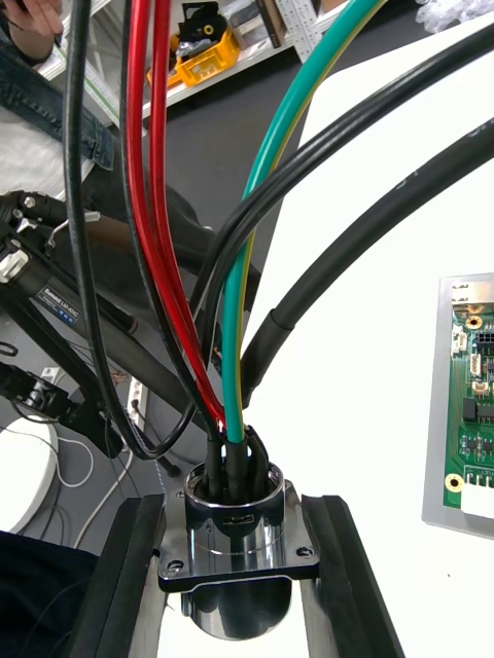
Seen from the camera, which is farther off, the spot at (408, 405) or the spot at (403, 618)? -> The spot at (408, 405)
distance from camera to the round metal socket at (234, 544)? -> 87 mm
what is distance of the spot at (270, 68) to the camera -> 2511 mm
